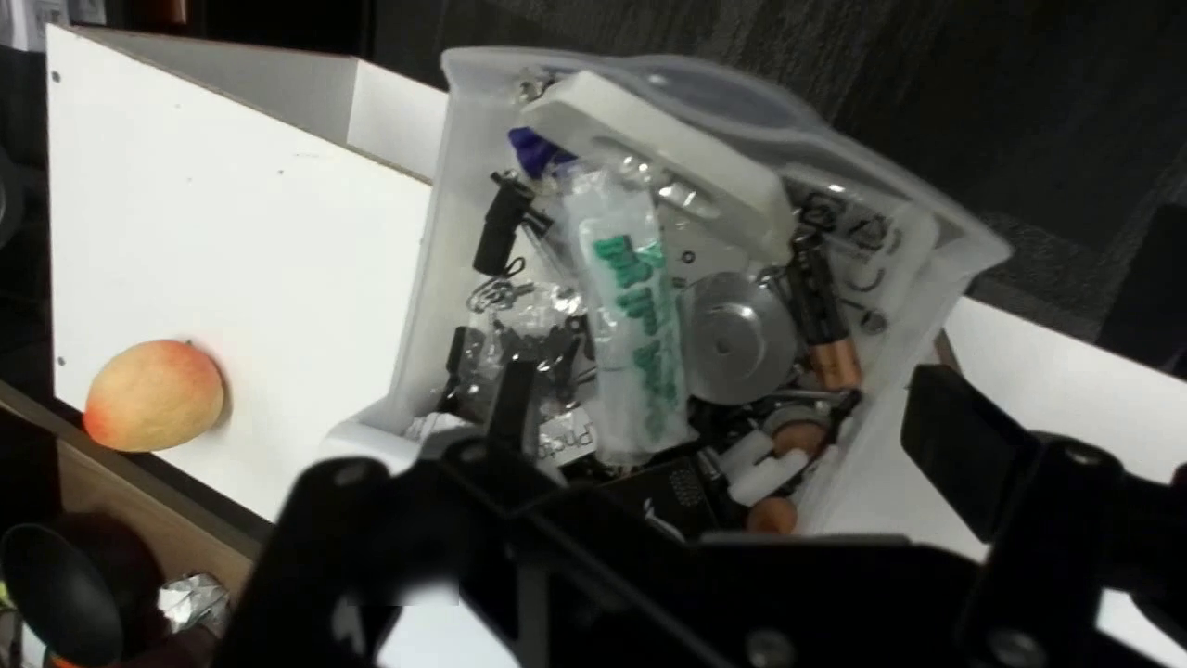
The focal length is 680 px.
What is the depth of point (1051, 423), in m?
0.587
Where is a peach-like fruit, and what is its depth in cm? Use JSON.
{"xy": [156, 397], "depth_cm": 43.4}
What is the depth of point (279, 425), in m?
0.478
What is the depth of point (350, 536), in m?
0.093
